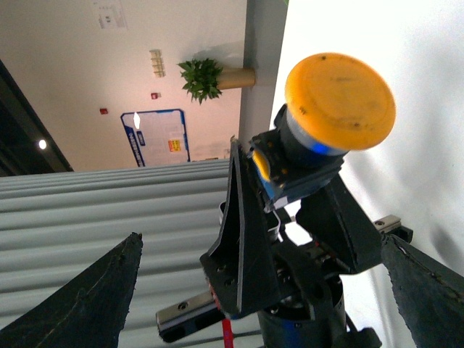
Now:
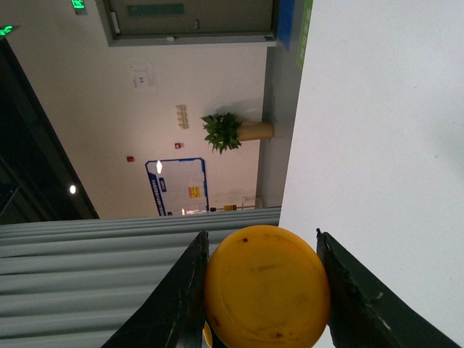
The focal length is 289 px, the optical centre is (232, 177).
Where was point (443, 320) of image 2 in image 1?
out of view
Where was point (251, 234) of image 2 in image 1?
moved
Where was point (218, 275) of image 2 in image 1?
moved
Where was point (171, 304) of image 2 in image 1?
on the gripper
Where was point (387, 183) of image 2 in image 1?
[445, 41]
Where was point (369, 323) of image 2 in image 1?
on the gripper
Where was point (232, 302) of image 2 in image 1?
moved
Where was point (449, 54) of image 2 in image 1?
out of view
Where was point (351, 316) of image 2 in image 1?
on the gripper
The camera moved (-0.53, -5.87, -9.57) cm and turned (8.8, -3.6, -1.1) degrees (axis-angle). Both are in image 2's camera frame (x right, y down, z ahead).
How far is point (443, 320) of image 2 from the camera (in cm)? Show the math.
In image 1: out of view, so can't triangulate
Estimated depth ≈ 21.5 cm
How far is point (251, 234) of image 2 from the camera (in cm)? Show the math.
In image 1: it moved, so can't triangulate
Estimated depth ≈ 8.8 cm
